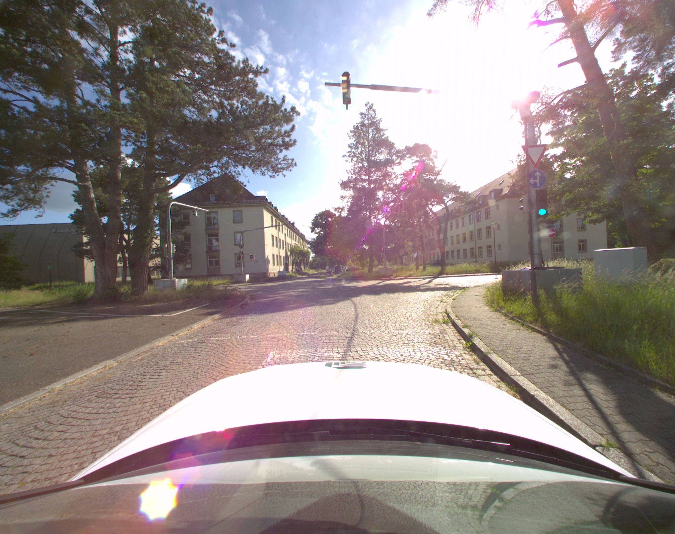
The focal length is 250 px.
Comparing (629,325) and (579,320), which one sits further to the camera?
(579,320)

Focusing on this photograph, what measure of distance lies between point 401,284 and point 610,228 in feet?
46.6

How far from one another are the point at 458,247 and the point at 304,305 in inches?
2237

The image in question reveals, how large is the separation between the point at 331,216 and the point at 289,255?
17.0 m

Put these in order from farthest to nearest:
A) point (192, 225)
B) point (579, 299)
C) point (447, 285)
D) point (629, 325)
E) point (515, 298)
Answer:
point (192, 225)
point (447, 285)
point (515, 298)
point (579, 299)
point (629, 325)

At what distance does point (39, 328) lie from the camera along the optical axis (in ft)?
23.7

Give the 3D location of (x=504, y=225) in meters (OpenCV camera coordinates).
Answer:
(27.49, -6.67, 42.77)

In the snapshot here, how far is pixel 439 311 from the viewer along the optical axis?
8.14 meters

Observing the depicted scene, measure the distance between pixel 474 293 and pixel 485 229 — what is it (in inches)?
1709

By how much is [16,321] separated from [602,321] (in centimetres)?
1548

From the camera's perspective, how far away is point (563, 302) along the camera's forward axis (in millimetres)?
5383

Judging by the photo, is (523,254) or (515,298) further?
(523,254)

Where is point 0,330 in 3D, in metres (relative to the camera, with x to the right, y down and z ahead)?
(-9.60, 1.80, 7.09)

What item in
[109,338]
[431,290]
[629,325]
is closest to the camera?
[629,325]

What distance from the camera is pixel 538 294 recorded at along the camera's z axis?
251 inches

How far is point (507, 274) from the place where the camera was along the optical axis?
834 centimetres

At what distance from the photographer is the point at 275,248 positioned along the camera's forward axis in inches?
1866

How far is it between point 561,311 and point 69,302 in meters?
19.0

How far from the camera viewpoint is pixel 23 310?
10669mm

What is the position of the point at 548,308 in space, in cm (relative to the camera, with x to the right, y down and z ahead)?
(437, 89, 535)

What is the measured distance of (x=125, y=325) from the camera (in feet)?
24.1

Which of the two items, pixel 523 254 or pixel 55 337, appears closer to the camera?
pixel 55 337

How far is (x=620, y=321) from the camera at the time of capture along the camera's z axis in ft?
12.6
